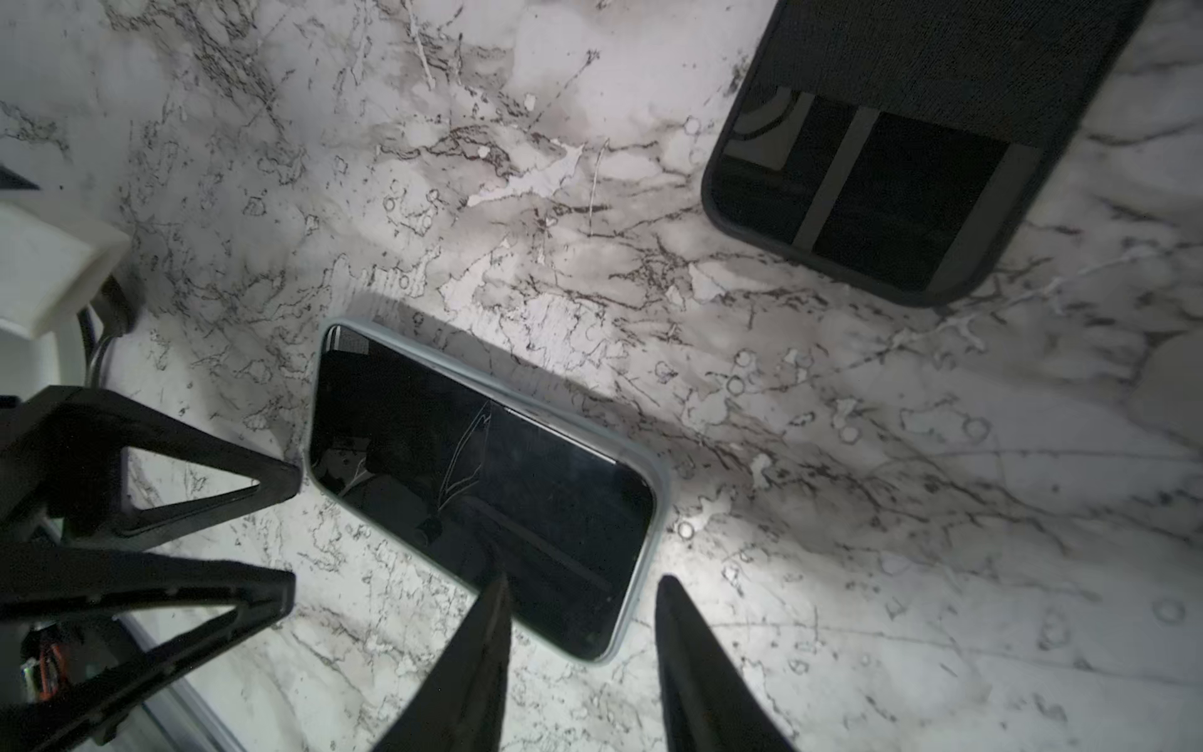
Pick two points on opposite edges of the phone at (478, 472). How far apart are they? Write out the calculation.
True size ≈ 7.4 cm
Opposite edges: (435, 564), (516, 392)
Apparent size = √((516 - 435)² + (564 - 392)²) = 190 px
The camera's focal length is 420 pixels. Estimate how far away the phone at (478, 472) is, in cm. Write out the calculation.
Distance = focal length · true size / apparent size = 420 · 7.4 / 190 = 16.4 cm
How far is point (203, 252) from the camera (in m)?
0.220
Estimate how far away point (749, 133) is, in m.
0.118
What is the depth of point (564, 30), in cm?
14.5
